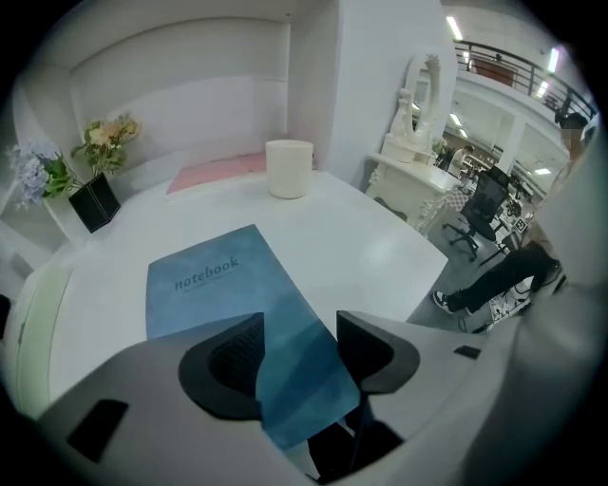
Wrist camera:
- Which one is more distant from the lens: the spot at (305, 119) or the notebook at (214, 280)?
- The spot at (305, 119).
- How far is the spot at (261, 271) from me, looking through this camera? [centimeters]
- Approx. 14.0 centimeters.
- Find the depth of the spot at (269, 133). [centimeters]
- Approx. 43.5 centimeters.
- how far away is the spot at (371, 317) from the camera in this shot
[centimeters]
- Approx. 9.2 centimeters.
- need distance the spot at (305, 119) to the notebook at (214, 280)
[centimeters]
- Approx. 47.8 centimeters.
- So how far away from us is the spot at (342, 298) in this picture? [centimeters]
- Approx. 13.3 centimeters.
